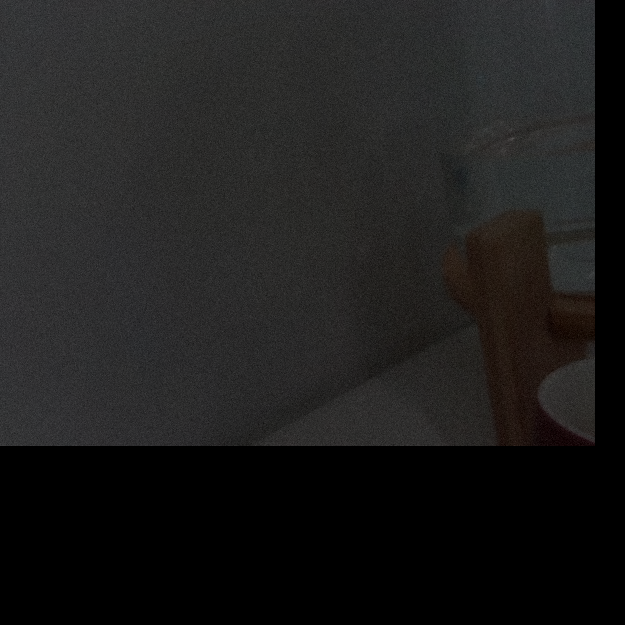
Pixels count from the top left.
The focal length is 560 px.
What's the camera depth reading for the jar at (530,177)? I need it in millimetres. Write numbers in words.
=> Two hundred fifty-two millimetres
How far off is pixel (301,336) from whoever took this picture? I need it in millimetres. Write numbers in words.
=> Three hundred eighty-two millimetres
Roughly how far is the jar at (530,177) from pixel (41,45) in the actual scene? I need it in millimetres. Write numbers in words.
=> Two hundred thirty-six millimetres
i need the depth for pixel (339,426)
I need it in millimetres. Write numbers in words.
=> Three hundred fifty-three millimetres
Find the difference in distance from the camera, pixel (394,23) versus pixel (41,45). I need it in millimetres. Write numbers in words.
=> One hundred thirteen millimetres
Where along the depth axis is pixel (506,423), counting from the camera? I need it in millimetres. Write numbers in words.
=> Two hundred twenty-six millimetres
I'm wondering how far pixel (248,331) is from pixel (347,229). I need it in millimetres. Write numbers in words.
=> Ninety-seven millimetres
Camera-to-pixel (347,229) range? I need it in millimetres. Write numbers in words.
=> Three hundred ninety-one millimetres
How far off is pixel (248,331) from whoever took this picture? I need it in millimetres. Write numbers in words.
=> Three hundred sixty millimetres
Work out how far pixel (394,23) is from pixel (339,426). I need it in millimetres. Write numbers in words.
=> Two hundred sixty-seven millimetres
